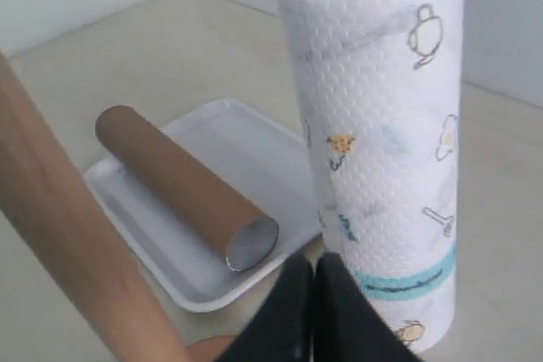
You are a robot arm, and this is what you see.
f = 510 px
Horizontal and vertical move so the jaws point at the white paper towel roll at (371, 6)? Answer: Right 23 millimetres, then up 57 millimetres.
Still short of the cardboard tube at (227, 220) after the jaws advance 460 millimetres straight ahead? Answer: No.
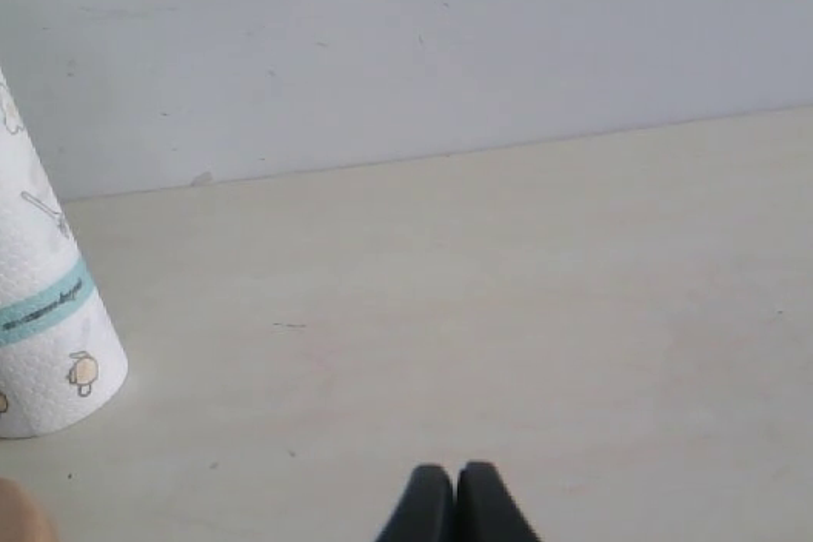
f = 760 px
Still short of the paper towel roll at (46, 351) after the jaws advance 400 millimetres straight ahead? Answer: No.
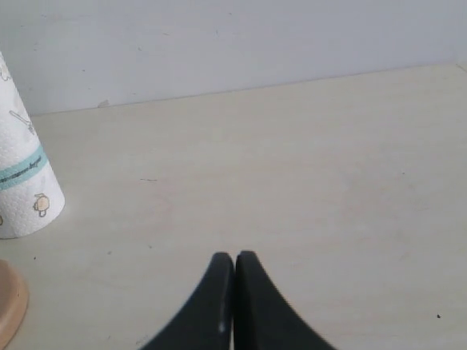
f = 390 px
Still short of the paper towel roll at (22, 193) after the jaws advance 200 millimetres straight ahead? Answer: Yes.
